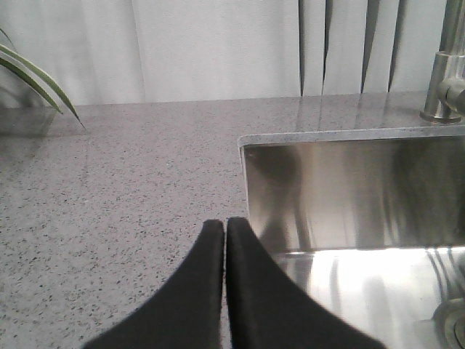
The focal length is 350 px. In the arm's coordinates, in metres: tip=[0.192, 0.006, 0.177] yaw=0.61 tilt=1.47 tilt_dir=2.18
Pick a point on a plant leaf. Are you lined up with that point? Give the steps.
Plant leaf: at (47, 79)
Where the gripper would land, going straight down: (225, 249)
Offset right in the picture: about -0.214 m
Offset up in the picture: about 0.351 m
Picture right, in the arm's axes = (cos(yaw), sin(yaw)) = (cos(0.61), sin(0.61)) = (0.820, 0.573)
Picture up, in the arm's axes = (-sin(yaw), cos(yaw)) = (-0.573, 0.820)
Move = offset right * picture right + offset up * picture up = -0.214 * (0.820, 0.573) + 0.351 * (-0.573, 0.820) = (-0.377, 0.165) m
New position = tip + move = (0.192, 0.006) + (-0.377, 0.165) = (-0.185, 0.171) m
Length of the move = sqrt((-0.377)^2 + 0.165^2) = 0.412 m
Lined up (within 0.02 m)? 0.412 >= 0.02, so no
